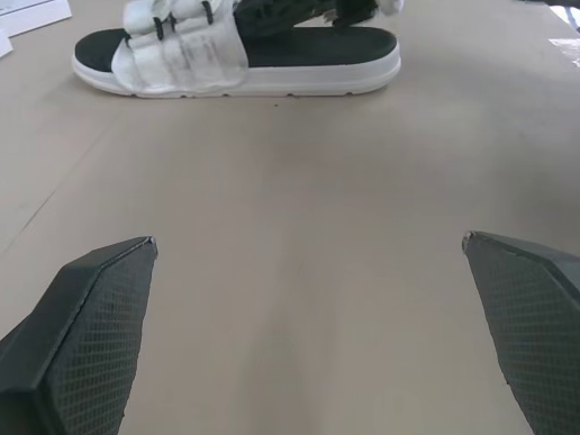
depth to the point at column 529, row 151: 294 millimetres
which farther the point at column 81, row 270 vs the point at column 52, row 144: the point at column 52, row 144
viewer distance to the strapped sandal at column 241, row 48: 323 millimetres
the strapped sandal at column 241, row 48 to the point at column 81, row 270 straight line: 283 millimetres
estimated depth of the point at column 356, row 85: 341 millimetres
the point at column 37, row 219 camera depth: 255 millimetres
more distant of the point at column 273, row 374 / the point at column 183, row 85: the point at column 183, row 85
